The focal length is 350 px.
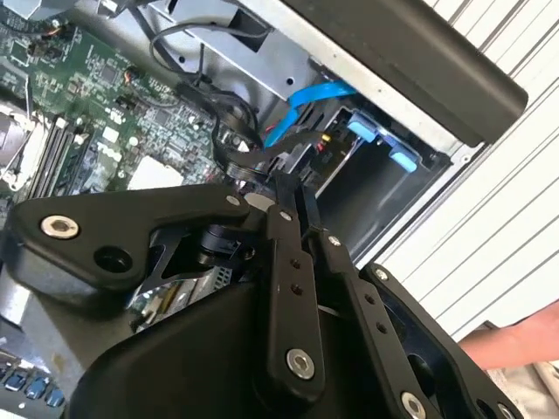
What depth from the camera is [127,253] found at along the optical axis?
0.072 m

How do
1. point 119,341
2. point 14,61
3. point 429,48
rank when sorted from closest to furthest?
point 119,341
point 429,48
point 14,61

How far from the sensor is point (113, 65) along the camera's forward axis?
320 mm

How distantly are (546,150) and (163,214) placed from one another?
1.274ft

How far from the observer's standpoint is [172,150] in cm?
35.2

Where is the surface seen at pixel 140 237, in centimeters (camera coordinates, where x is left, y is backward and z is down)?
(3.1, -7.8, 0.7)

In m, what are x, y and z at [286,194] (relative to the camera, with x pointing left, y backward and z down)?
(-0.003, -0.146, -0.006)

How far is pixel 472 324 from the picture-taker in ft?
1.478

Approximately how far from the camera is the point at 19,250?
0.207ft

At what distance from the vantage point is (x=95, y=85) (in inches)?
12.93

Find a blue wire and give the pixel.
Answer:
(302, 95)

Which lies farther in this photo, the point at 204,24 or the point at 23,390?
the point at 23,390

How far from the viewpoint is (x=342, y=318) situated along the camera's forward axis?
0.092 m

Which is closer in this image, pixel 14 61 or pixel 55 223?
pixel 55 223

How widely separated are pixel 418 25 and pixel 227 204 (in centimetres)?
13.0

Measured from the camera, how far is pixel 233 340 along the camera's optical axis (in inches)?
2.83

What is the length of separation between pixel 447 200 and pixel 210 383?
0.366m

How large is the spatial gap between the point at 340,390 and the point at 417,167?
16.7 cm
